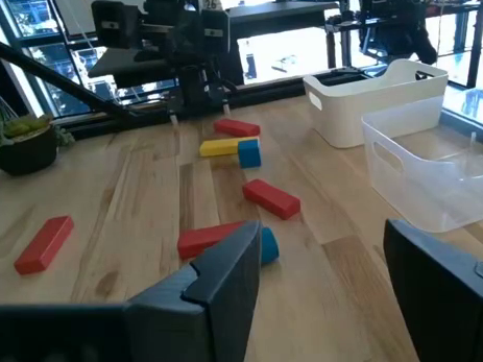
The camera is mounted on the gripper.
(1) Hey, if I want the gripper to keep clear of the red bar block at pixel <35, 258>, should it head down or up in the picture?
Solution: up
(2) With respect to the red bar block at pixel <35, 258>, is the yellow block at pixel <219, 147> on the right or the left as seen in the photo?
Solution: right
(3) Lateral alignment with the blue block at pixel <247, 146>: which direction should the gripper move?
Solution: left
